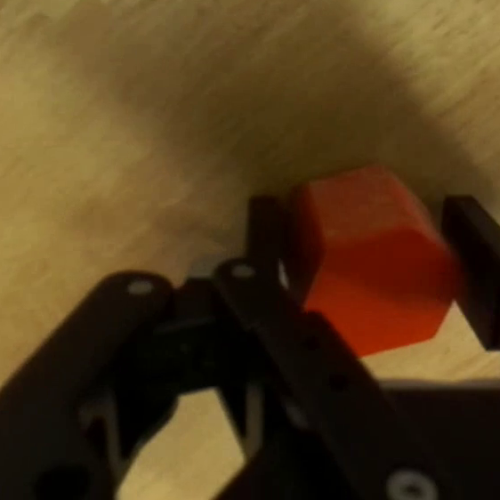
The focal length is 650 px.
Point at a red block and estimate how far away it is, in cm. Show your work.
Position in the image: (375, 276)
Opposite edges: (347, 171), (394, 348)
Apparent size = √((394 − 347)² + (348 − 171)²) = 183 px
Actual size ≈ 4.3 cm
Distance = focal length × actual size ÷ apparent size = 650 × 4.3 ÷ 183 = 15.3 cm
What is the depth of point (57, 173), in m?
0.155
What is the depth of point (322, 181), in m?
0.159
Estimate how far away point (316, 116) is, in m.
0.155
